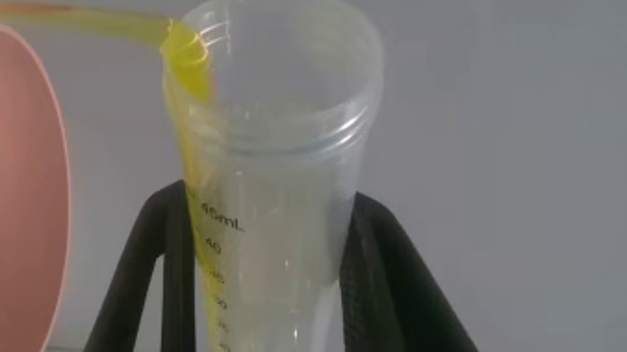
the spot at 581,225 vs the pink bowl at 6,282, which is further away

The spot at 581,225

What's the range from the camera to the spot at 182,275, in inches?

Approx. 3.9 inches

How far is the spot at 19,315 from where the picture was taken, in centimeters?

Approx. 25.9 centimeters

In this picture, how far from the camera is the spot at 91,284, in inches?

Approx. 15.0 inches

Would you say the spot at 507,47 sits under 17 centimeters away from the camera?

No

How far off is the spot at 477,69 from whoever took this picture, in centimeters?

Approx. 32.5 centimeters

